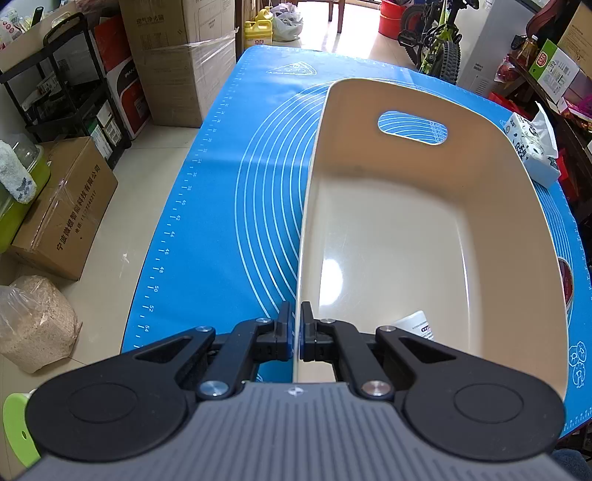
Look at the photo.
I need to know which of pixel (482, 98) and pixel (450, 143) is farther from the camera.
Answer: Pixel (482, 98).
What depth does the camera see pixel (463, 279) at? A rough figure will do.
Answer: ~10 in.
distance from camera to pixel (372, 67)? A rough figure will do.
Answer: ~18 in.
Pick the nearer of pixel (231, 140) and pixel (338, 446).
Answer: Pixel (338, 446).
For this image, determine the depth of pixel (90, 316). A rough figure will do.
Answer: ~24 in.
